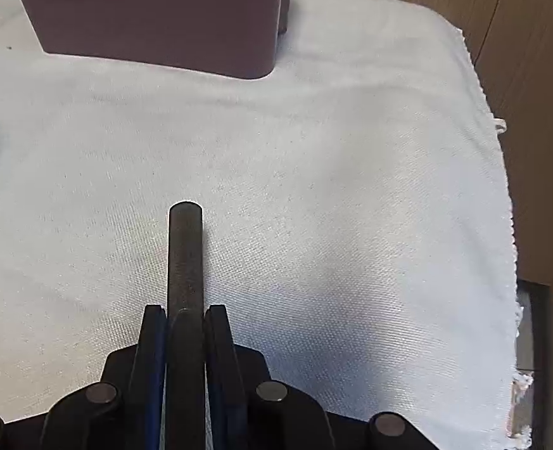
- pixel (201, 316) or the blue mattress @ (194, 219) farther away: no blue mattress in view
